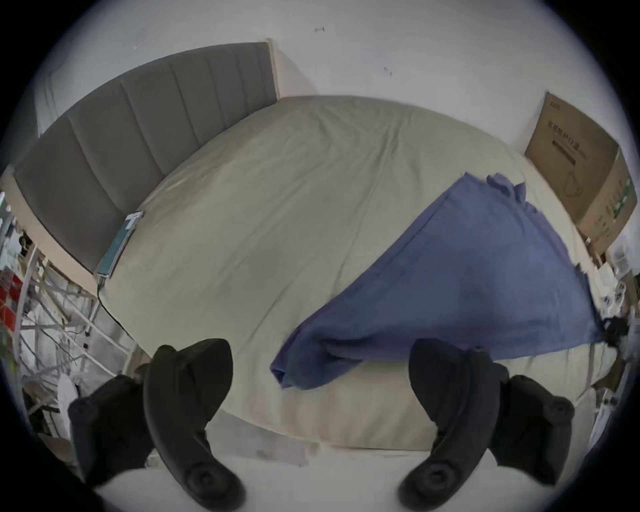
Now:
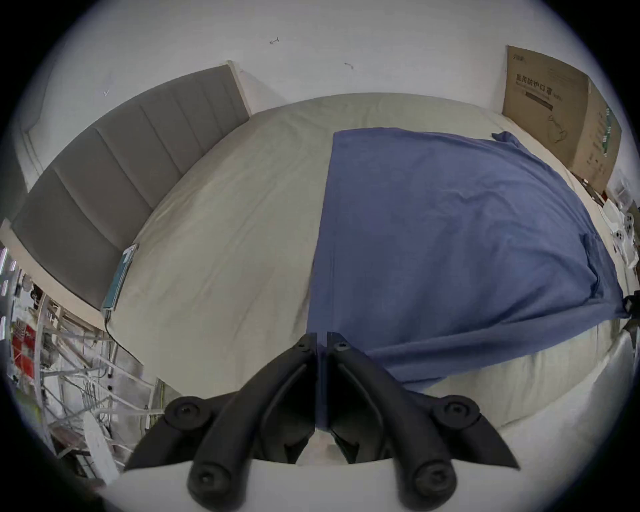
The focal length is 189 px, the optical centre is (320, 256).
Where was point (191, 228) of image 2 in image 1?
[208, 207]
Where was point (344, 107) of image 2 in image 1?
[377, 113]
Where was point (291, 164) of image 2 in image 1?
[321, 164]
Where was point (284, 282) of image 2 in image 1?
[308, 288]
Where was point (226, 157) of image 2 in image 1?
[251, 138]
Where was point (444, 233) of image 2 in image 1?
[457, 269]
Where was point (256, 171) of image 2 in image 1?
[283, 162]
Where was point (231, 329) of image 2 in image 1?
[248, 326]
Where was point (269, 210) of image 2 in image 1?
[296, 209]
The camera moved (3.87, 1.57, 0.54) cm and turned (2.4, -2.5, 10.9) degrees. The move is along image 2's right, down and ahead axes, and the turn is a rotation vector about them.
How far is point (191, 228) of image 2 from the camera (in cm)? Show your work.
In image 1: (208, 207)
Lens distortion: too large to triangulate
Depth ≈ 28.5 cm
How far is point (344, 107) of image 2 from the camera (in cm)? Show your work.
In image 1: (377, 113)
Lens distortion: too large to triangulate
Depth ≈ 53.4 cm
